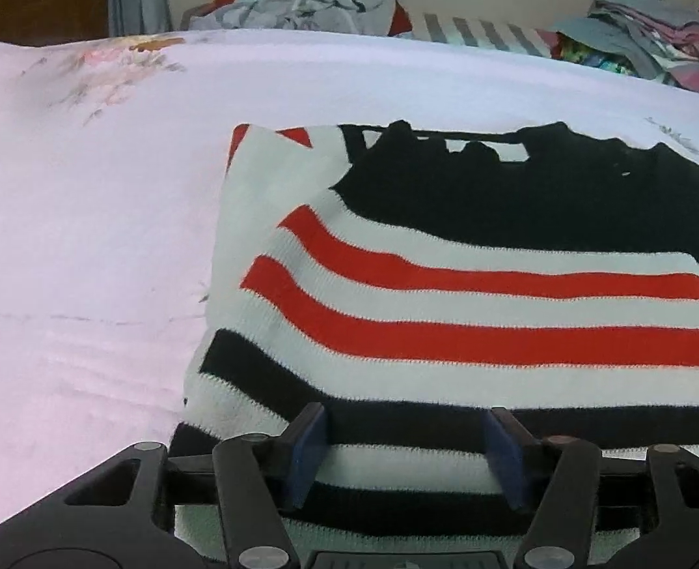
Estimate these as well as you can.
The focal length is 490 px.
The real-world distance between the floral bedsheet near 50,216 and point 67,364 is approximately 12.1 cm.
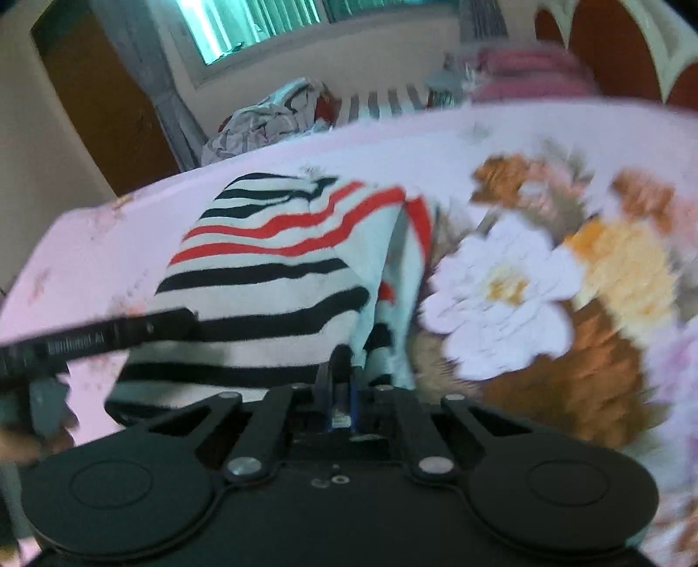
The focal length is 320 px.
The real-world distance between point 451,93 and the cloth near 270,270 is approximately 99.6 cm.
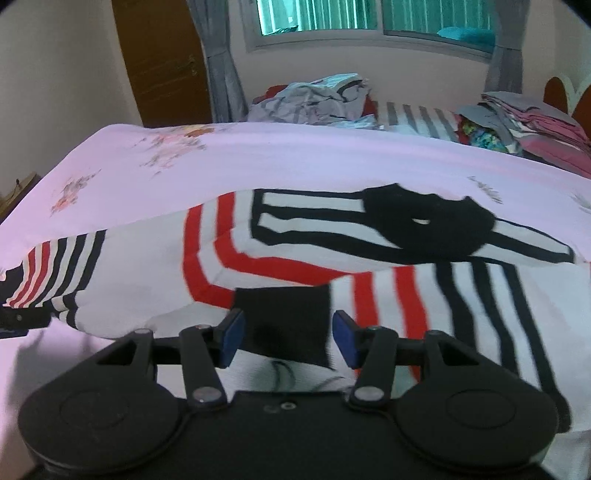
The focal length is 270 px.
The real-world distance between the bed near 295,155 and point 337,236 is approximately 18.8 cm.
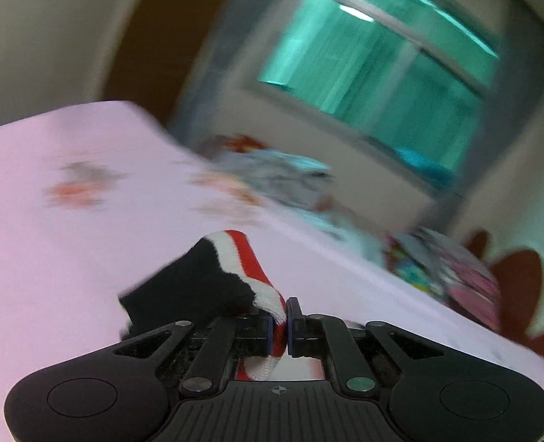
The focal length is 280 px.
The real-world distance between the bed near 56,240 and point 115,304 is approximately 9.8 cm.
